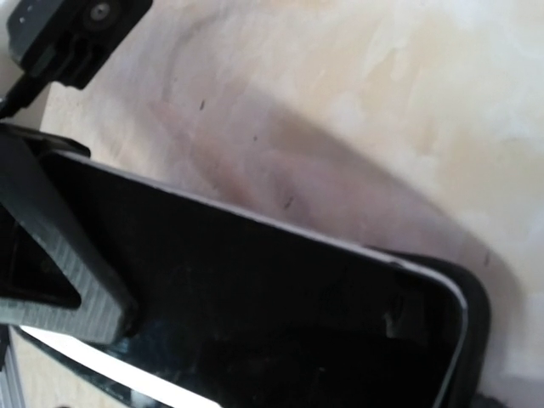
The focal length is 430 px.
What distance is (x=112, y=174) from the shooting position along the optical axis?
0.428 ft

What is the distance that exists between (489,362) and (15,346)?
46.2cm

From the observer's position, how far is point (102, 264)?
12.4cm

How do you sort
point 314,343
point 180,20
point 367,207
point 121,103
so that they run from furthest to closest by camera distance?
point 121,103 > point 180,20 > point 367,207 > point 314,343

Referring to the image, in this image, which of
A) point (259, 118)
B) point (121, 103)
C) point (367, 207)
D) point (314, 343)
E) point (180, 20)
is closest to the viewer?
point (314, 343)

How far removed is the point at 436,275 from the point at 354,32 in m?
0.095

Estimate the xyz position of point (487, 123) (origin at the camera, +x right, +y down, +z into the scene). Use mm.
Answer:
(59, -22, 108)

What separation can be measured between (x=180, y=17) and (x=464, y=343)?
0.243 metres

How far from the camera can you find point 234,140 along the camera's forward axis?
0.189 meters

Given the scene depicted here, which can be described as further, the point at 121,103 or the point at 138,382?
the point at 121,103

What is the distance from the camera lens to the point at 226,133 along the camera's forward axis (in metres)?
0.194

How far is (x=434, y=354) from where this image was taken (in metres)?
0.093

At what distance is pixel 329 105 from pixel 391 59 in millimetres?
28

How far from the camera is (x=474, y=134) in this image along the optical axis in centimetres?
11.0

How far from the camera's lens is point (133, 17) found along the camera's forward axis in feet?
0.494

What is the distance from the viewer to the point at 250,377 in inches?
4.28

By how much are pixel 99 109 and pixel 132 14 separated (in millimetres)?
202

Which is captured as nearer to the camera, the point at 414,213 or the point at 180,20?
the point at 414,213

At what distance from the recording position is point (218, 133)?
199mm

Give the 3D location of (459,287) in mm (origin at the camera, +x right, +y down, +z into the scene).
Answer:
(44, 19, 93)

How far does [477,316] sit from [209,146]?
0.143 meters

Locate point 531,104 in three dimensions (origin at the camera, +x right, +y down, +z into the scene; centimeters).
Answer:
(6.8, -2.6, 10.0)

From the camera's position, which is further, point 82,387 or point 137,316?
point 82,387
